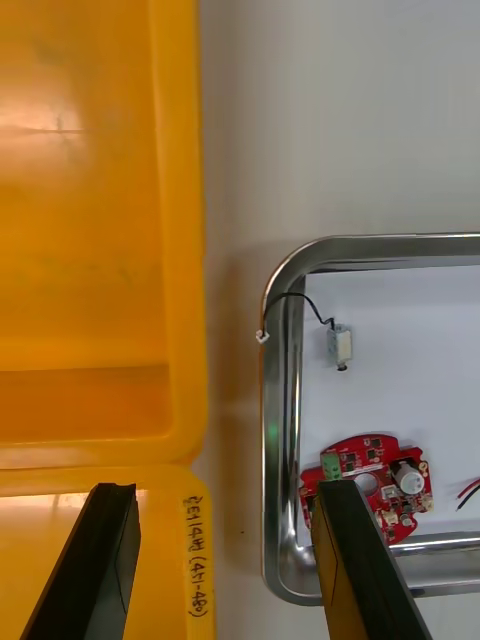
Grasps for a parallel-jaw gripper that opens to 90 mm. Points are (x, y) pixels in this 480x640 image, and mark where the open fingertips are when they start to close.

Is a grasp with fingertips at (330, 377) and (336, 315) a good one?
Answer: Yes

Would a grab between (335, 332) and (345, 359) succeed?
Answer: No

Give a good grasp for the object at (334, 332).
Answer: [[311, 351], [364, 342]]

